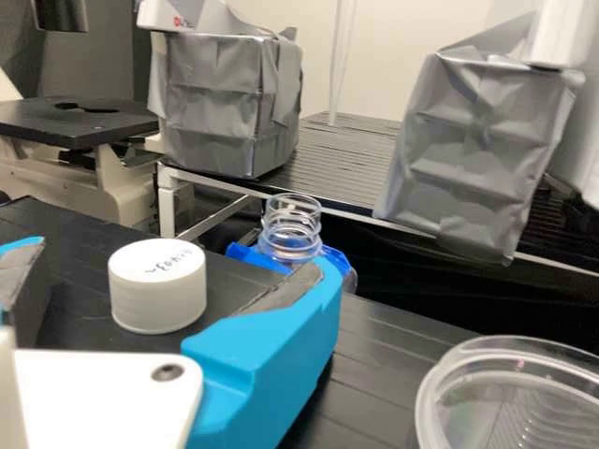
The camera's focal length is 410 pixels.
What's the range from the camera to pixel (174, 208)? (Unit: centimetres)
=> 41.2 cm
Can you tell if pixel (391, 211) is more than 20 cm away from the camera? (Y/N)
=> Y
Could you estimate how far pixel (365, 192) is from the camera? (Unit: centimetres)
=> 36.4 cm
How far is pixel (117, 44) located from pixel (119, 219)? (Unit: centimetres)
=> 72.8 cm
